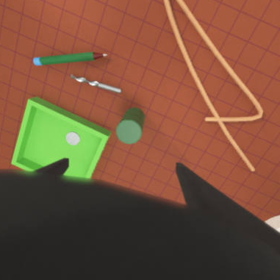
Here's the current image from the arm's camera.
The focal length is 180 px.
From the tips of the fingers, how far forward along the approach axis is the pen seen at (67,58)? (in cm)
About 12.3 cm.

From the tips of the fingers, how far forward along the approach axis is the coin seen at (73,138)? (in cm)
About 14.3 cm.

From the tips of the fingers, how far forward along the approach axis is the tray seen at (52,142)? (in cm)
About 14.9 cm.

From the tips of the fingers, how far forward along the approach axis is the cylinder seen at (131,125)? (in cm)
About 8.1 cm.

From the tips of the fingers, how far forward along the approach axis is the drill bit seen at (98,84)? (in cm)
About 12.7 cm.

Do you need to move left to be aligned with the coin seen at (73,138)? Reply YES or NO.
YES.

